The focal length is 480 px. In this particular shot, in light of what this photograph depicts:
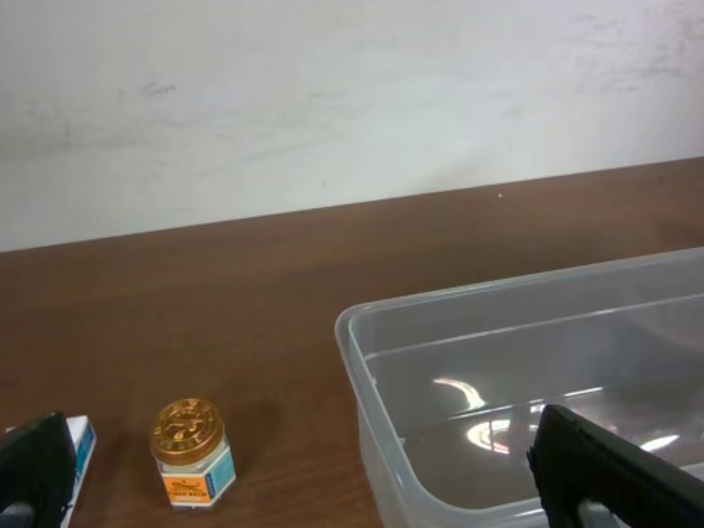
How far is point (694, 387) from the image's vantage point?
34.4cm

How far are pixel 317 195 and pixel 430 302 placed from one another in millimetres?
390

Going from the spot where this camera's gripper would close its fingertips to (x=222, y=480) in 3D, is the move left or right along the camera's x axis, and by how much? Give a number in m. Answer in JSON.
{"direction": "left", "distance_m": 0.063}

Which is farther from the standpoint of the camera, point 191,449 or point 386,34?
point 386,34

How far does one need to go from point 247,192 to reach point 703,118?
0.672 m

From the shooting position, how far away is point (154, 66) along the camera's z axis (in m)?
0.508

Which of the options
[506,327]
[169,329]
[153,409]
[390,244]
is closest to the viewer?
[506,327]

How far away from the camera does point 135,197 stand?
1.852 ft

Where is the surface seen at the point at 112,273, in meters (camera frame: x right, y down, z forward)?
(-0.262, 0.010, 0.498)

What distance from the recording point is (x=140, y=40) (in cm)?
49.3

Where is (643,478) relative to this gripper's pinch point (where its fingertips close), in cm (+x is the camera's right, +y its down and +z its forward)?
(5.0, -0.4, -2.5)

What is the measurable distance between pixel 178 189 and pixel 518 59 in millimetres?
459

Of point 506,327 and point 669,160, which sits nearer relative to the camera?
point 506,327

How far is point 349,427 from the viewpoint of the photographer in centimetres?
31.3

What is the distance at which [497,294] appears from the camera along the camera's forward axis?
0.278 m

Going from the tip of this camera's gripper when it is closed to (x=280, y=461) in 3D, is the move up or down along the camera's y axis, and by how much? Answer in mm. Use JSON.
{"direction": "down", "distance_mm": 88}

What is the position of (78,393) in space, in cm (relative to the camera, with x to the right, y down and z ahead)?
(-20.6, 9.8, 34.0)

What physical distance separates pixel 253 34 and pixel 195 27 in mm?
62

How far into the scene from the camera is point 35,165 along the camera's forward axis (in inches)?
20.34

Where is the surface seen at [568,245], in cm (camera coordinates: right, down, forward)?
(23.0, -2.0, 53.1)

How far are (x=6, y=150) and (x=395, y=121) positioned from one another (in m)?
0.461

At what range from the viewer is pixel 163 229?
0.592m

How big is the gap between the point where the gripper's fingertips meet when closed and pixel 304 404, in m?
0.247

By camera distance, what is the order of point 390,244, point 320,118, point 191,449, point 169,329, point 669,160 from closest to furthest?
point 191,449
point 169,329
point 390,244
point 320,118
point 669,160

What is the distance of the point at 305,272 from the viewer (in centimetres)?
49.3

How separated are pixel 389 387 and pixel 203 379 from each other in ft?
0.499

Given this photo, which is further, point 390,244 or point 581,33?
point 581,33
